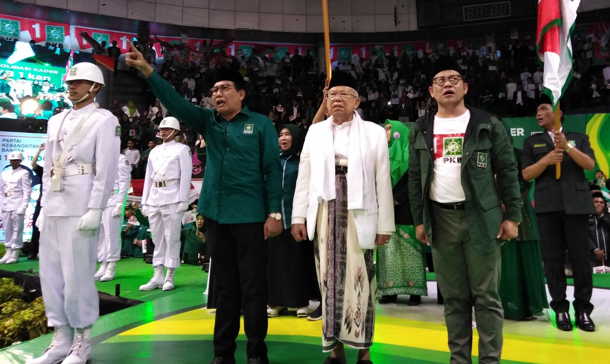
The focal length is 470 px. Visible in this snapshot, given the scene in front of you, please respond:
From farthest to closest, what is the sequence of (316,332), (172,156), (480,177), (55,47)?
(55,47) > (172,156) > (316,332) > (480,177)

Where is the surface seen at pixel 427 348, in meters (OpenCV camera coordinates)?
(0.92, 1.24, 3.51)

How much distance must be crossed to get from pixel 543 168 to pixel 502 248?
2.73 feet

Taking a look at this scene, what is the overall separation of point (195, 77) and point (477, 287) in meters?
15.3

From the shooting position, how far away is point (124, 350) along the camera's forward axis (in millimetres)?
3516

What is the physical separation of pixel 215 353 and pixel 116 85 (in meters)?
15.3

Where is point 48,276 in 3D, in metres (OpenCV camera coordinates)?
(-1.76, 0.64, 3.21)

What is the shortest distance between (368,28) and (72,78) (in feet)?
52.3

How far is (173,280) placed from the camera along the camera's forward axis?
6184mm

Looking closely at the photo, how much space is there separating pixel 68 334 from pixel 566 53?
427 centimetres

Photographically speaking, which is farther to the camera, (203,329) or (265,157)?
(203,329)

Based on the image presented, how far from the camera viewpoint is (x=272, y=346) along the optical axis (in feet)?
11.9

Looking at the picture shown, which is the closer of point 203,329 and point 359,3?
point 203,329

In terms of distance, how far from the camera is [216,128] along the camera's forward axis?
3.25 metres

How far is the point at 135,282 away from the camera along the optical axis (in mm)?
6664

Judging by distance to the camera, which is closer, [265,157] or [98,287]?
[265,157]

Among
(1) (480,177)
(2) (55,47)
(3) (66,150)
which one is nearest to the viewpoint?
(1) (480,177)

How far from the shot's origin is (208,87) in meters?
16.0

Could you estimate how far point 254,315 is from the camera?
305 cm

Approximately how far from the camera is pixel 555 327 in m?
4.02

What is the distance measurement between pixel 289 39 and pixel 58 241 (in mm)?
16298

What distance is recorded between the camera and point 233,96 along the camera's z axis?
10.6ft

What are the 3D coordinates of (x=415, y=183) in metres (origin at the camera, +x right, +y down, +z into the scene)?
(0.71, 0.01, 3.00)
